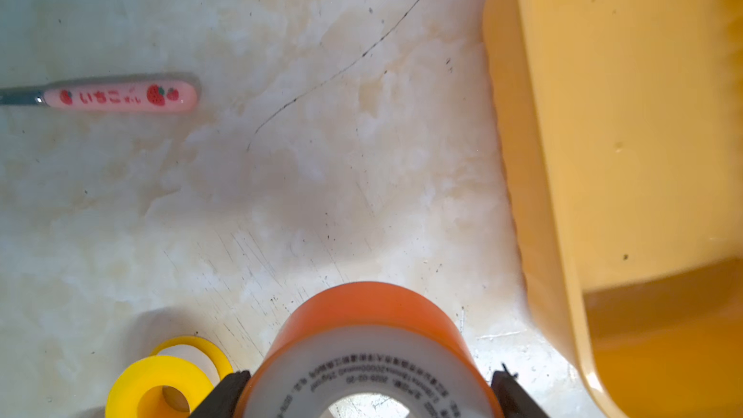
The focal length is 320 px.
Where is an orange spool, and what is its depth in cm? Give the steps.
Position in the image: (367, 337)
Edge pixels: (241, 396), (493, 396)
Apparent span = 493 - 241 = 252 px
Physical span ≈ 5.8 cm
Depth = focal length * physical span / apparent span = 320 * 5.8 / 252 = 7.4 cm
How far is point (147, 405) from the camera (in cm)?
16.9
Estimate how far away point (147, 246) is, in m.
0.186
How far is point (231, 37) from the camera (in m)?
0.184
